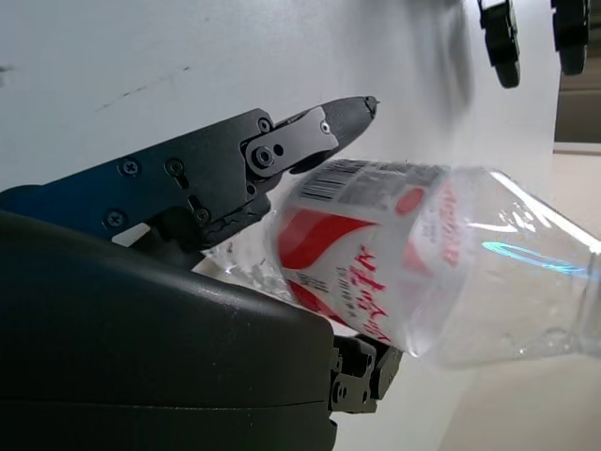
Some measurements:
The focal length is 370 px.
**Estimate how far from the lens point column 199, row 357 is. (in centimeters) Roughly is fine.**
The depth is 6 cm.

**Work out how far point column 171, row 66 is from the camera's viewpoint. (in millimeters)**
It's about 160 mm away.

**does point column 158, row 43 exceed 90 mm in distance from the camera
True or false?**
true

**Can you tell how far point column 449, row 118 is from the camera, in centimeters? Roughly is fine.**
Looks like 36 cm.

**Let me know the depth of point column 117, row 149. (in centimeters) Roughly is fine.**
The depth is 15 cm.

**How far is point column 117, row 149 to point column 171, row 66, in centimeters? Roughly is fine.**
4 cm

